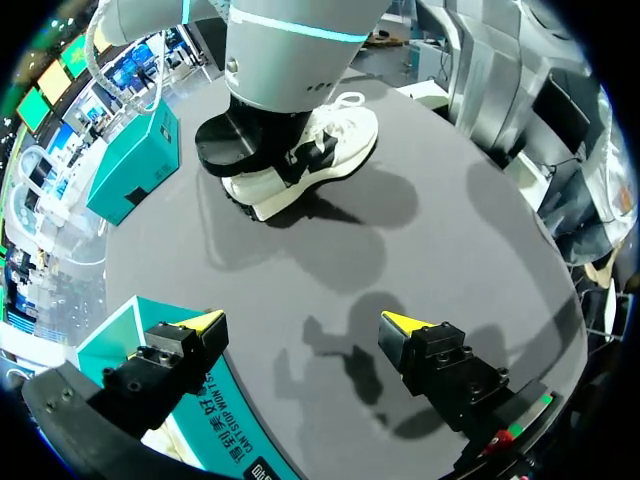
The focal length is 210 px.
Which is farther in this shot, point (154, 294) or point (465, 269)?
point (154, 294)

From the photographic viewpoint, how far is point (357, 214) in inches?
12.32

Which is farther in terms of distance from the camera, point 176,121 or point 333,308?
point 176,121

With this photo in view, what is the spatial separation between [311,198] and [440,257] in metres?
0.220

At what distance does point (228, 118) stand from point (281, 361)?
303mm

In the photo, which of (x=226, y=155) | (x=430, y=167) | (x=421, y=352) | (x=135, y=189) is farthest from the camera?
(x=135, y=189)

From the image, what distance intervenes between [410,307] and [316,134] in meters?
0.270

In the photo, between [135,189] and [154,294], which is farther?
[135,189]

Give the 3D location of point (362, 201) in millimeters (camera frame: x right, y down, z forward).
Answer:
(79, -57, 320)

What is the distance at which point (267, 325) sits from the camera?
27.3cm

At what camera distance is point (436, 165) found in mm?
320

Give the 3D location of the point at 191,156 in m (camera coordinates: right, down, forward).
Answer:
(-0.322, -0.219, 0.473)

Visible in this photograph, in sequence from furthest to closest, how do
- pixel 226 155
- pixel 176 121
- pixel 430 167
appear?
1. pixel 176 121
2. pixel 430 167
3. pixel 226 155

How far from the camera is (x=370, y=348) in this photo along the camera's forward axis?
23.5 centimetres

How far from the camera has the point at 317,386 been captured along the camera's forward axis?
227mm

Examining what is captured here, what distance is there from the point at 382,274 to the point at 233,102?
27.6 cm

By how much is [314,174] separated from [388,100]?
31.7cm

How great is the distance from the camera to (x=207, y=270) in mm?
325

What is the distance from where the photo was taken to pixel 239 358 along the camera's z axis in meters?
0.258

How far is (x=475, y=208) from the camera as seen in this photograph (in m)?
0.275

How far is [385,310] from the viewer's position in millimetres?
251

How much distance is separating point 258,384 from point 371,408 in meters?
0.158

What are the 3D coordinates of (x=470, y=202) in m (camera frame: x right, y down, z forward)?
(0.269, -0.060, 0.280)
